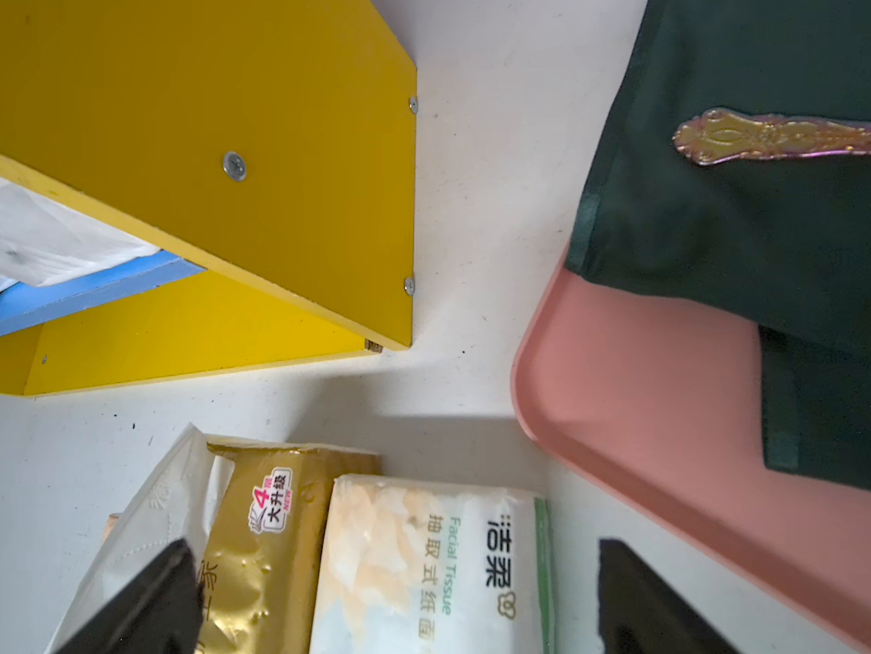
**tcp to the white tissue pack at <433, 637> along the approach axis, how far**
3.5 centimetres.

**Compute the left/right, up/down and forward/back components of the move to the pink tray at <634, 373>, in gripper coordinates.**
Right by 10.5 centimetres, then down by 3.0 centimetres, then forward by 10.6 centimetres.

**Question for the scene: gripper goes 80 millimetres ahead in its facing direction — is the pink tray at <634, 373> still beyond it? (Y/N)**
Y.

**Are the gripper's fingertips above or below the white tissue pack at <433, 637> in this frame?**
Above.

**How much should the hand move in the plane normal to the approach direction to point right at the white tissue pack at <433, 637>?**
Right by 1.4 centimetres, then down by 8.7 centimetres.

